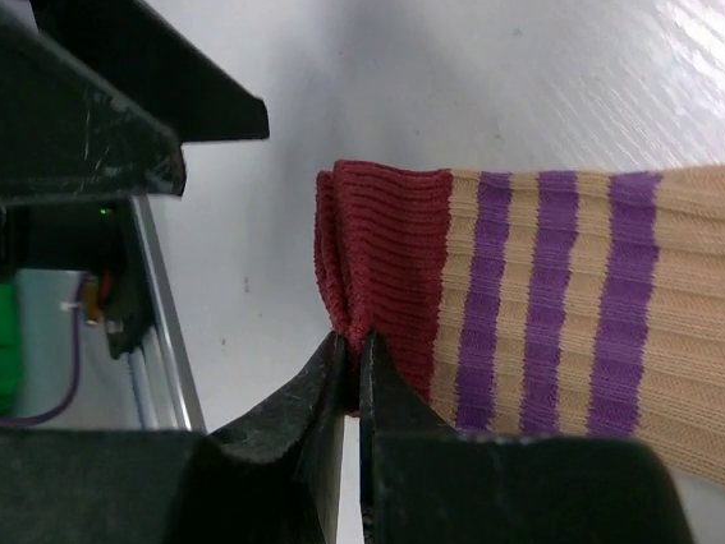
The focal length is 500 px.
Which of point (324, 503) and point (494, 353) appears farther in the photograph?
point (494, 353)

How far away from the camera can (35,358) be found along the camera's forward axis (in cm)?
62.2

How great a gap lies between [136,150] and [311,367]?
59mm

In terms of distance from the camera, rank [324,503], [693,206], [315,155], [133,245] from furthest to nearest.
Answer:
1. [133,245]
2. [315,155]
3. [693,206]
4. [324,503]

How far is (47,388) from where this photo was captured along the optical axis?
570 millimetres

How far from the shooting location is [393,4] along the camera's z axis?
204mm

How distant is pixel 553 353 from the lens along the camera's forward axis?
0.138m

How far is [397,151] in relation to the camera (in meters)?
0.199

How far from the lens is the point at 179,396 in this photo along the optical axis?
326 mm

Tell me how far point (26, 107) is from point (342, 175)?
0.265 ft

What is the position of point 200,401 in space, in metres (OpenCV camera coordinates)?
(-0.100, 0.080, 0.310)

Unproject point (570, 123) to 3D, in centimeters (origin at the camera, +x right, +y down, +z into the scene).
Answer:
(6.2, -4.4, 14.8)

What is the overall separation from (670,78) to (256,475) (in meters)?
0.141

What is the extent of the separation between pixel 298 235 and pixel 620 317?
154 mm

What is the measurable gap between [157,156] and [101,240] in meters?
0.322

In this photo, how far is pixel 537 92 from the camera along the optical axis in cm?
15.6

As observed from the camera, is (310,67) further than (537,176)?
Yes

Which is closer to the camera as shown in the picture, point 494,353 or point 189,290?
point 494,353

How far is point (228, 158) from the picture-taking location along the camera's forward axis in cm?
29.7

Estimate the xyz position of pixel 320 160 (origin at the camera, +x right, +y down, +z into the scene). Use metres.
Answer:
(-0.019, -0.052, 0.234)

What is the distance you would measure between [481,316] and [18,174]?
0.122 metres

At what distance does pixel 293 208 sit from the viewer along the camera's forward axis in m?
0.247

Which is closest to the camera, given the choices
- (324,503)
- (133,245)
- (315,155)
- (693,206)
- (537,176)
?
(324,503)
